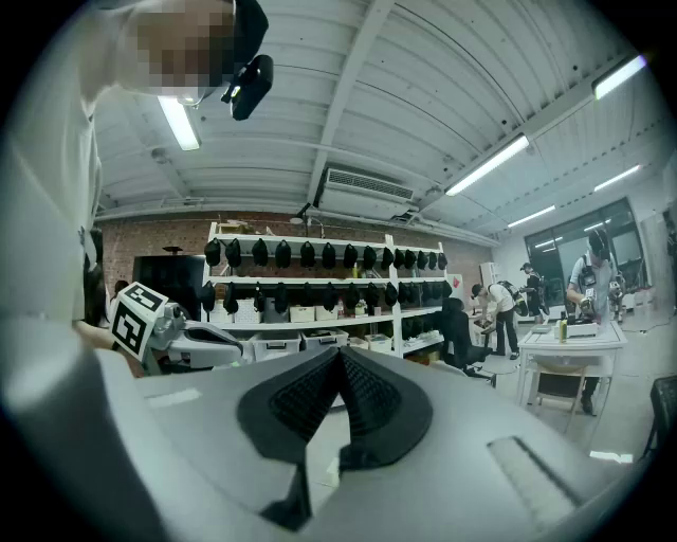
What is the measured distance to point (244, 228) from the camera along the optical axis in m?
1.513

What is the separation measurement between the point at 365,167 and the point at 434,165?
0.919m

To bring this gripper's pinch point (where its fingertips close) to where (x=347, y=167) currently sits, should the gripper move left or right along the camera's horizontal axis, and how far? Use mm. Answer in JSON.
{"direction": "right", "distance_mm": 96}

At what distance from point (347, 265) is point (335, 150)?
115.6 centimetres

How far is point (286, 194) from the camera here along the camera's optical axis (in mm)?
2313

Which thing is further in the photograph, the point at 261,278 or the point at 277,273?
the point at 277,273

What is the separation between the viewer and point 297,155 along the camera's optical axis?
161.3 centimetres

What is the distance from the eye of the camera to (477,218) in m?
2.834

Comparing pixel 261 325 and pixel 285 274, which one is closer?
pixel 261 325

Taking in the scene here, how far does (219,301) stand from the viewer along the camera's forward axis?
1.234 metres

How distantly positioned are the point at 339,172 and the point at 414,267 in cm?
185.4

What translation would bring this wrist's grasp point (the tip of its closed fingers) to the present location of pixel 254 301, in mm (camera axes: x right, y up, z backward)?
(-729, -228, -1143)

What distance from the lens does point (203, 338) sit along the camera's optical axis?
18.6cm

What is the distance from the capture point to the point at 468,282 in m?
3.044

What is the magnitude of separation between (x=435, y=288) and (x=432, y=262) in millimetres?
359

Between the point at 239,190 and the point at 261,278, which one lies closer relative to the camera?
the point at 261,278

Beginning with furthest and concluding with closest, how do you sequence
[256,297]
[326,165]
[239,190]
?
[239,190], [326,165], [256,297]

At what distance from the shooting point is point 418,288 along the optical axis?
1.808 meters

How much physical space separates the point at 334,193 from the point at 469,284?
3.469 m

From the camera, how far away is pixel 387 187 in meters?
1.890

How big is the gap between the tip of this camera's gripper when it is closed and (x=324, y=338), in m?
1.411

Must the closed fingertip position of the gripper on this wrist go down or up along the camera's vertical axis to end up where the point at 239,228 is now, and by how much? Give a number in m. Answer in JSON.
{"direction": "up", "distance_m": 0.463}

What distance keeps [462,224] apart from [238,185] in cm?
461.4

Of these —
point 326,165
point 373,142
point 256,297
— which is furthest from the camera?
point 326,165

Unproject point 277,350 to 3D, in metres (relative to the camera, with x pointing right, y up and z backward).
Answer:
(-0.549, -0.723, -1.248)

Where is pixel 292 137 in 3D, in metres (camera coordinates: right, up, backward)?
(-0.515, 1.408, -1.384)

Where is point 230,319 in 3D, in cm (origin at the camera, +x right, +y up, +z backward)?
(-99.9, -46.1, -123.6)
